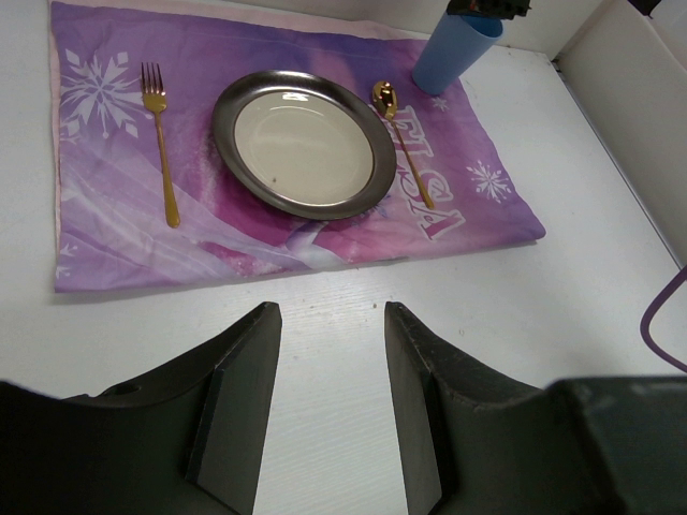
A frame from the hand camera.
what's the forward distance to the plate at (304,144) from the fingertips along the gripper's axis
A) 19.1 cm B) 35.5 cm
B)
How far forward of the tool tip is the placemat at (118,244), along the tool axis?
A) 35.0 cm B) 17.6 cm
B)
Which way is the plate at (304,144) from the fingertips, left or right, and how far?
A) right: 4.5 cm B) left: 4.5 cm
B)
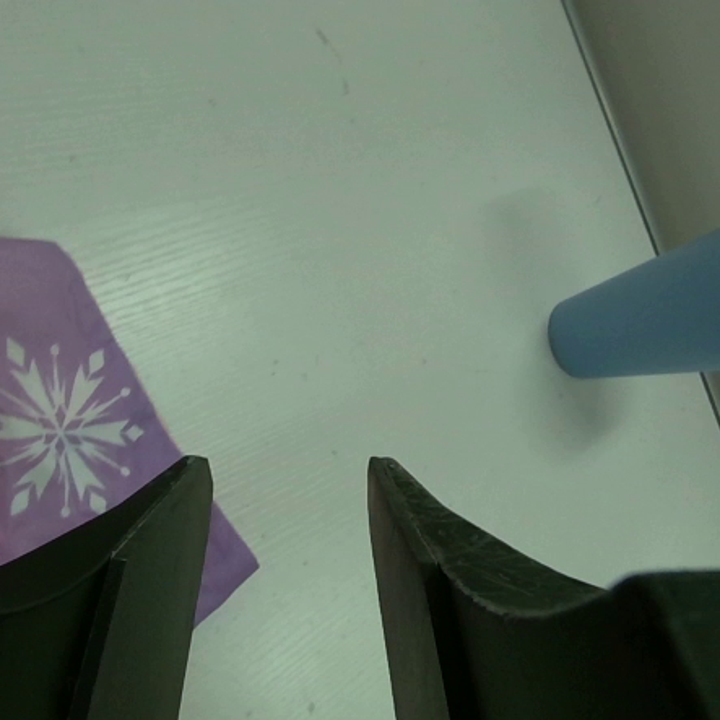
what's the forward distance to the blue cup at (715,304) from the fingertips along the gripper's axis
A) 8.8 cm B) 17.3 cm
B)
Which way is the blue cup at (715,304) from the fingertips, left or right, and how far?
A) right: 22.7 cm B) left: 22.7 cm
A)
